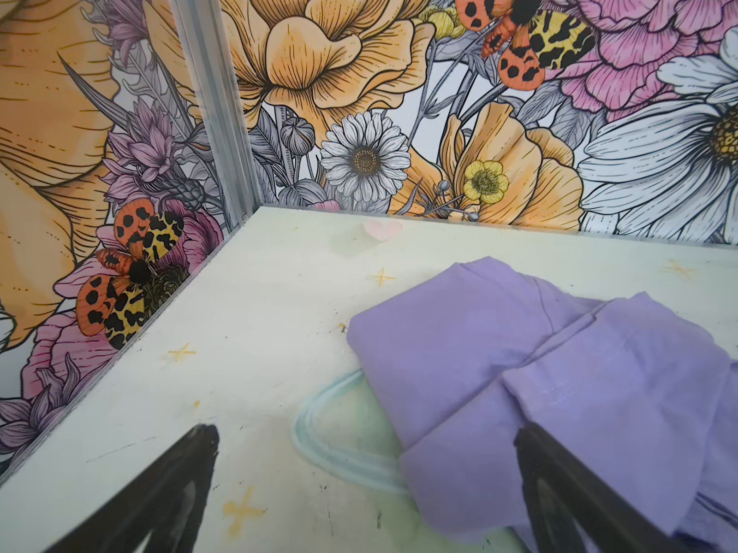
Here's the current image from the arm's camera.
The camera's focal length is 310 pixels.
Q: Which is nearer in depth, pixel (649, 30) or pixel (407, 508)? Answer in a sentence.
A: Pretty sure it's pixel (407, 508).
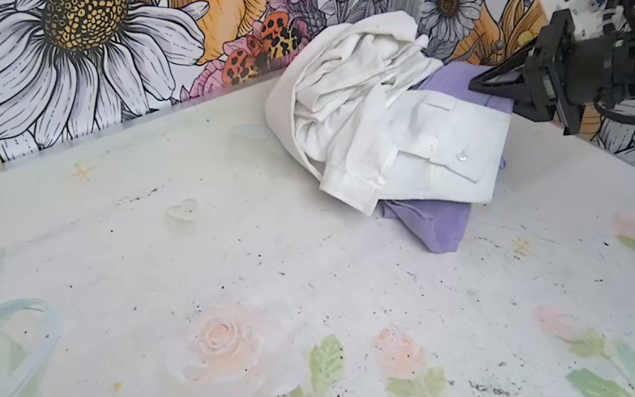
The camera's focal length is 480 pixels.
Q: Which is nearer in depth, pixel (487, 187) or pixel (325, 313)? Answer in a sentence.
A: Pretty sure it's pixel (325, 313).
